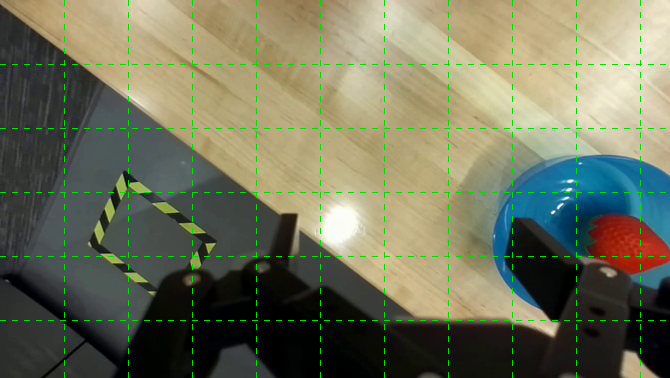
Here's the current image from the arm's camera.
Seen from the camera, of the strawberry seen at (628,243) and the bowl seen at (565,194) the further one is the bowl.
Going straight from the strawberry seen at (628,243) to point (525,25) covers 0.162 m.
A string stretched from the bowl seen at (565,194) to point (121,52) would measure 0.393 m.
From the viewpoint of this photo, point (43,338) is 1.939 m away.
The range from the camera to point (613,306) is 0.092 m.
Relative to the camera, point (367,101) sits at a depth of 0.309 m.
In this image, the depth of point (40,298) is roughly 2.038 m.
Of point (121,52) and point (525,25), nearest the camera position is point (525,25).
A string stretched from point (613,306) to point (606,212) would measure 0.243 m.
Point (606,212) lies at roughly 0.292 m from the camera.
